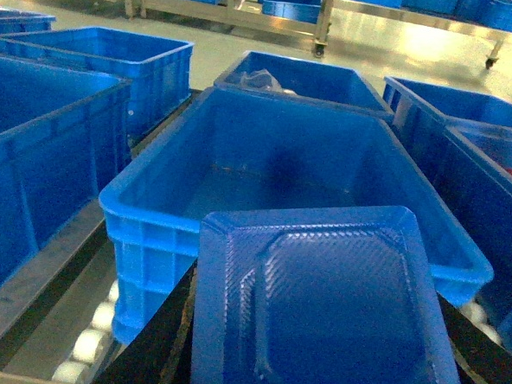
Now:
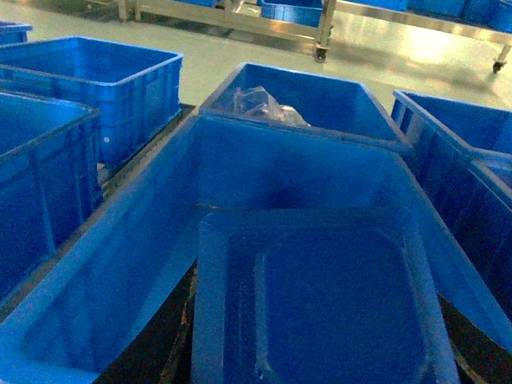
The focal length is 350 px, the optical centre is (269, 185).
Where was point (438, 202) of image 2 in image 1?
[421, 167]
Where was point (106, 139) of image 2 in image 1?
[131, 112]
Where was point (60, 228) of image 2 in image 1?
[102, 174]
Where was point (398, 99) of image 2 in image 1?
[388, 83]
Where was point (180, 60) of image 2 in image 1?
[191, 48]
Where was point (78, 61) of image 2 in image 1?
[97, 49]
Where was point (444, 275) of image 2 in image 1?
[413, 196]
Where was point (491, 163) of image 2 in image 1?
[463, 128]
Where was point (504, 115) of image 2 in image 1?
[485, 98]
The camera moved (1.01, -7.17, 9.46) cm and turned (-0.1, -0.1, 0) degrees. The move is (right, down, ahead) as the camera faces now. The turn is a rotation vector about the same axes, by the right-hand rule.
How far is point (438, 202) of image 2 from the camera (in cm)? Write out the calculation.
Same point in image 1: (421, 167)
Lens distortion: small
With the camera's turn undone = (421, 167) rotated by (0.1, 0.1, 0) degrees = (422, 166)
Parallax in y = 166 - 202 = -36 px
Pixels from centre = 166 - 185 = -19 px
Depth = (focal length × move down - pixels from centre × move ahead) / parallax = (350 × (-7.17) - (-19) × 9.46) / (-36) = (-2509.5 - (-179.74)) / (-36) = -2329.76 / (-36) = 64.7 cm
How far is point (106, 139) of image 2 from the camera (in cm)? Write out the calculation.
Same point in image 1: (131, 112)
Lens distortion: small
With the camera's turn undone = (131, 112) rotated by (0.1, 0.1, 0) degrees = (132, 111)
Parallax in y = 111 - 139 = -28 px
Pixels from centre = 111 - 185 = -74 px
Depth = (focal length × move down - pixels from centre × move ahead) / parallax = (350 × (-7.17) - (-74) × 9.46) / (-28) = (-2509.5 - (-700.04)) / (-28) = -1809.46 / (-28) = 64.6 cm
